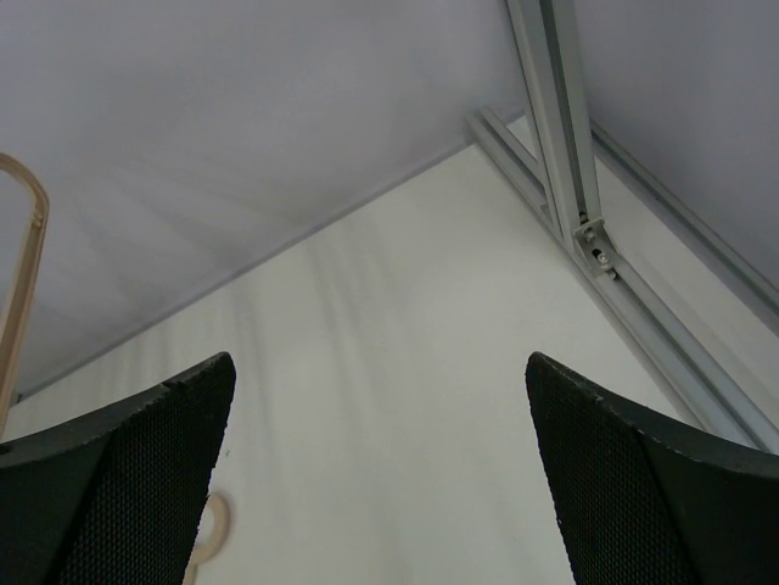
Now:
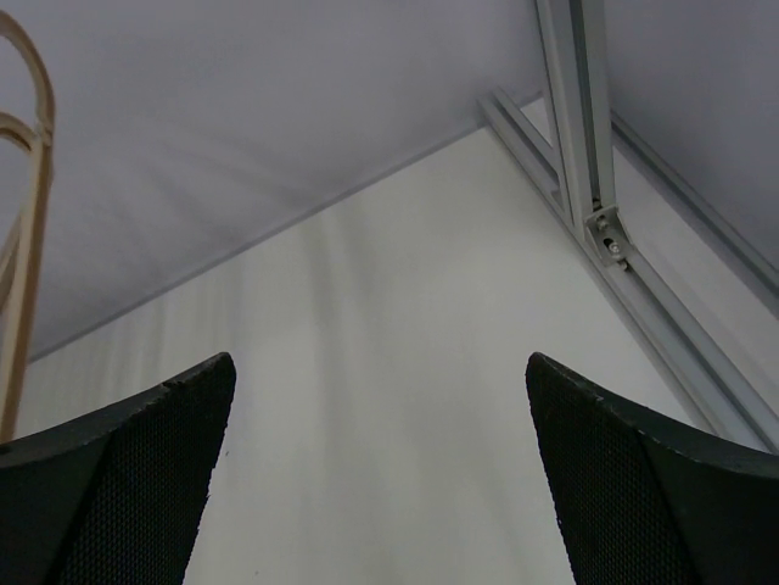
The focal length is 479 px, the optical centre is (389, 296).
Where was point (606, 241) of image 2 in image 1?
[595, 252]
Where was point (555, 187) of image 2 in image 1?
[543, 201]
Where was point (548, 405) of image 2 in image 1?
on the gripper
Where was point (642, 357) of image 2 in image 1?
[633, 362]
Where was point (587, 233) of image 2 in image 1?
[576, 245]
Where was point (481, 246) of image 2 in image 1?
[475, 260]
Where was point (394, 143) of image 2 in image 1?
[388, 162]
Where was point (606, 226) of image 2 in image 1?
[594, 237]
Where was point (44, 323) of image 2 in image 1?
[53, 350]
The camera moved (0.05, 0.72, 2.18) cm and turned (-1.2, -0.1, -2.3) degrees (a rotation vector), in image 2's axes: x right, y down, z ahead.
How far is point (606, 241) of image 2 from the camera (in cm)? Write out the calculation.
Match in image 1: (595, 252)
Lens distortion: small
Corrected for the turn = (595, 252) rotated by (1.2, 0.1, 2.3) degrees = (598, 250)
Parallax in y = 250 - 241 = 9 px, too small to triangulate
Depth ~ 48.6 cm
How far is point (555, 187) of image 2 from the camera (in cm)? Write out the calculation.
Match in image 1: (543, 201)
Lens distortion: small
Corrected for the turn = (543, 201) rotated by (1.2, 0.1, 2.3) degrees = (548, 197)
Parallax in y = 197 - 187 = 10 px
Pixels from centre = 197 - 296 = -99 px
Depth = (focal length * move down - pixels from centre * move ahead) / parallax = (479 * 0.72 - (-99) * 2.18) / 10 = (344.88 - (-215.82)) / 10 = 560.7 / 10 = 56.1 cm
